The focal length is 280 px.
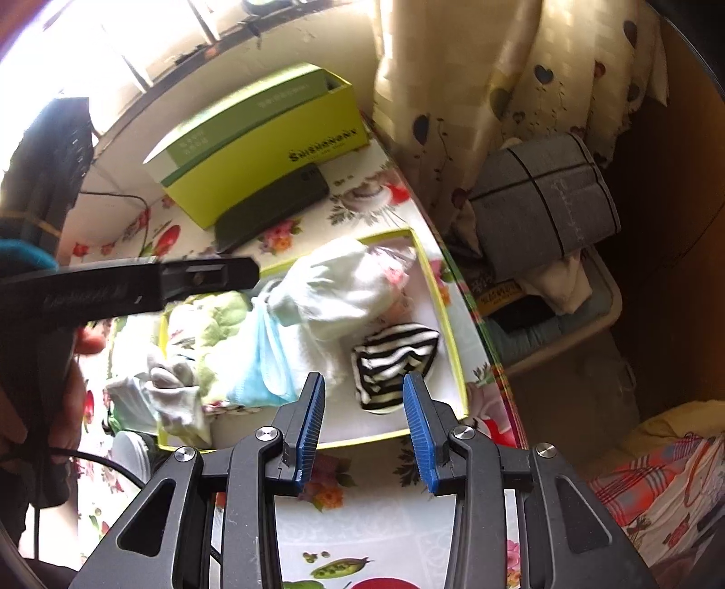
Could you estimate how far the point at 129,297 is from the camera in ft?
0.235

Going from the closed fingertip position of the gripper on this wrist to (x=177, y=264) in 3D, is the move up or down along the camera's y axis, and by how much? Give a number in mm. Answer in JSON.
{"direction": "up", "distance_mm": 55}

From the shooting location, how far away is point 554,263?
42.9cm

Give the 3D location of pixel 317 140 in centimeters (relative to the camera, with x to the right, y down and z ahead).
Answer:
(-5.7, -21.7, 31.1)

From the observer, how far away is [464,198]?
1.180 feet

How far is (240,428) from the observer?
21.7cm

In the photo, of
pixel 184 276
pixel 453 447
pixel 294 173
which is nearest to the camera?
pixel 453 447

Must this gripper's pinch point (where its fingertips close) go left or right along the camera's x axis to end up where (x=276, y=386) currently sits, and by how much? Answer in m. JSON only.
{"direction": "left", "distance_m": 0.064}

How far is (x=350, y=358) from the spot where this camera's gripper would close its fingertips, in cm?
7.3

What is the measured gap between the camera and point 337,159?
1.117 ft

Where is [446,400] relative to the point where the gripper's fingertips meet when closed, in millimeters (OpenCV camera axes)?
(61, 31, 62)

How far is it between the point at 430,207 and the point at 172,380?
42.4 cm

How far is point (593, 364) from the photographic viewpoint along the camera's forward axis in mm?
621

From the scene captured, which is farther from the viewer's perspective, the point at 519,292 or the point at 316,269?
the point at 519,292

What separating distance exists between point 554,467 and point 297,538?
219 millimetres

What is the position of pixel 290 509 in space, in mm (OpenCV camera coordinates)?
(-60, 169, 186)

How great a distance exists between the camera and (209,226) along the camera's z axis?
358mm

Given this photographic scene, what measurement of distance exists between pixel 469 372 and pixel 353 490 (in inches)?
5.01

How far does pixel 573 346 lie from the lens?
468 mm

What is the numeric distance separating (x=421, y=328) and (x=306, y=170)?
0.855ft

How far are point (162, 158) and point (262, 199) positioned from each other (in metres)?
0.151

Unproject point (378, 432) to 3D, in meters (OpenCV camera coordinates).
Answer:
(0.012, 0.093, 0.194)

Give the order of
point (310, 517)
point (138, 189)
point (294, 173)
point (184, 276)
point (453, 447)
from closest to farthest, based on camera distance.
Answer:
point (453, 447), point (184, 276), point (310, 517), point (294, 173), point (138, 189)

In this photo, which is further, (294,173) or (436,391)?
(294,173)

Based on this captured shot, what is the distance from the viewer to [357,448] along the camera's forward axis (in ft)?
0.643

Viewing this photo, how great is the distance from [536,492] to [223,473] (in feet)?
0.290

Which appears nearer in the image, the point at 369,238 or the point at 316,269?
the point at 316,269
